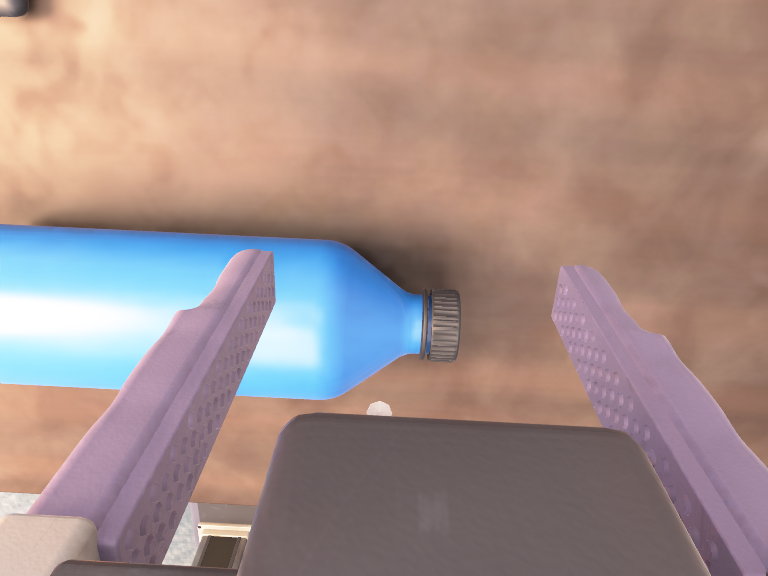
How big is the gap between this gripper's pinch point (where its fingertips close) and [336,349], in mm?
68

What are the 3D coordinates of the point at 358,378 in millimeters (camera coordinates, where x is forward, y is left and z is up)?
(242, 11, -38)

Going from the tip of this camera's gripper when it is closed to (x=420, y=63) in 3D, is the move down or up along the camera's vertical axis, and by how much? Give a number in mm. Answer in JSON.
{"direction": "up", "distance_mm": 92}

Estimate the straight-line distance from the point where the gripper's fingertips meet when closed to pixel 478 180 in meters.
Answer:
0.110

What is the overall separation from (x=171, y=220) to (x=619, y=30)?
21.2 centimetres

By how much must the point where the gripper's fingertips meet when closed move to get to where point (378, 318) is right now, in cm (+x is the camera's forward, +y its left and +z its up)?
(6.6, 1.1, -1.4)

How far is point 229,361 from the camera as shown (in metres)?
0.122

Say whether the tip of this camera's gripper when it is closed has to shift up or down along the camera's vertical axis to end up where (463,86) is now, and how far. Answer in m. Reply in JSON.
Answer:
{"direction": "up", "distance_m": 0.083}

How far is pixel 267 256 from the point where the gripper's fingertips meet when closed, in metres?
0.043

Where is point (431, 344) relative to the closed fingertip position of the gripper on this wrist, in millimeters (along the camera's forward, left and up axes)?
(73, -11, -25)

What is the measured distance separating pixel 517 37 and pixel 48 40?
194mm

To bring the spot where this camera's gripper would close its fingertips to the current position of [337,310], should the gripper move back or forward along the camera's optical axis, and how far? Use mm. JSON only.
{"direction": "forward", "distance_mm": 55}

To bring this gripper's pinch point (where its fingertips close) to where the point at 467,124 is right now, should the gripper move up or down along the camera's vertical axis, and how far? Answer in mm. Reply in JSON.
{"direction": "up", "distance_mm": 69}

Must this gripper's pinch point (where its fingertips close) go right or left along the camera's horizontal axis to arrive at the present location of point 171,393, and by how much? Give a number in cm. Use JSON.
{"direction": "left", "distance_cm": 4.7}

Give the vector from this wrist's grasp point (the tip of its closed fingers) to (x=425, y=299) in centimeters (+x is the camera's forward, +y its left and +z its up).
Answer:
(7.6, -0.9, -0.6)

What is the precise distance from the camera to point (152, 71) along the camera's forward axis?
0.246m

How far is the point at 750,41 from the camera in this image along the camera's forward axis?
23.3cm

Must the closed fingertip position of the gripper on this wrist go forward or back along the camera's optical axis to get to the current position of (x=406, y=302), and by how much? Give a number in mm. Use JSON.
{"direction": "forward", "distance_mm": 77}

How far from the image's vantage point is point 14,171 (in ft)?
0.876

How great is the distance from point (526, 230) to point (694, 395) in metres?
0.170
